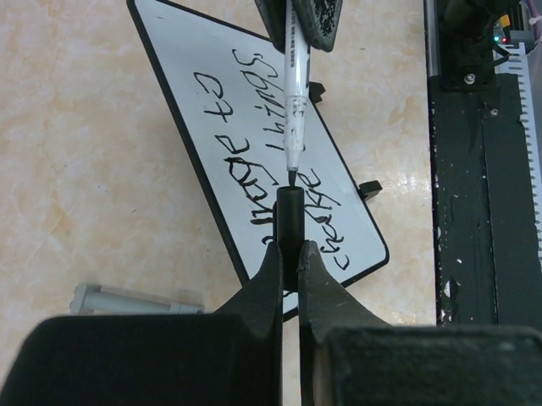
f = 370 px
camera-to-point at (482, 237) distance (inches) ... 16
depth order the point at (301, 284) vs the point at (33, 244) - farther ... point at (33, 244)
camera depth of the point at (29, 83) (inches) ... 20
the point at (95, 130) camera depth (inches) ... 19
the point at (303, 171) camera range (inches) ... 14
